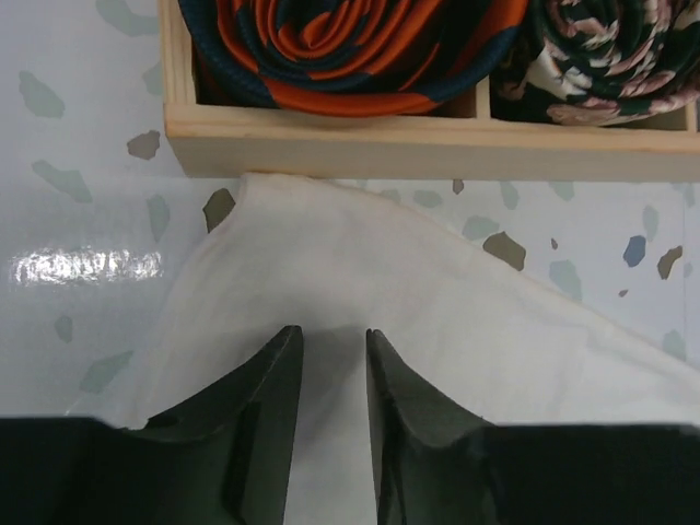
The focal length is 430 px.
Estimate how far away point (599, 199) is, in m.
0.190
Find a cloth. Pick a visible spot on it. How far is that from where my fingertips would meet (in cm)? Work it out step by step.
Where the fingertips would meet: at (333, 336), depth ≈ 14.8 cm
Cloth: at (326, 57), depth ≈ 10.9 cm
Ahead = object depth − fingertip depth = 10.9 − 14.8 = -3.9 cm
Right of the fingertips ≈ 0.0 cm
Down from the fingertips ≈ -7.8 cm
Total distance = √(ahead² + right² + down²) = √((-3.9)² + 0.0² + (-7.8)²) = 8.7 cm
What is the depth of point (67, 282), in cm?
13.3
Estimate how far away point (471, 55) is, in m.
0.099
